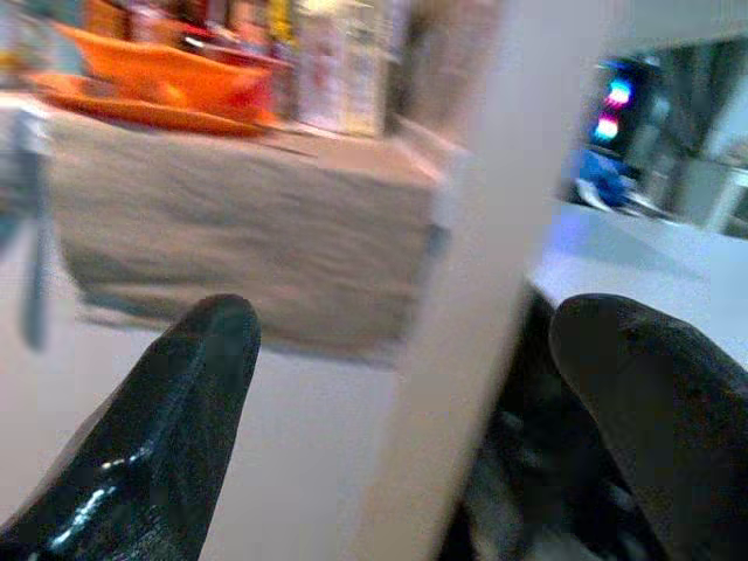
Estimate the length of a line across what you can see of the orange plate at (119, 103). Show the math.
Real size ~ 21.4 cm
Opposite edges: (34, 82), (246, 135)
Size in the image = sqrt((246 - 34)**2 + (135 - 82)**2) = 219 px
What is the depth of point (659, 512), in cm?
7.4
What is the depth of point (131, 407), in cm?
6.1
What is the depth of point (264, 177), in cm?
40.8
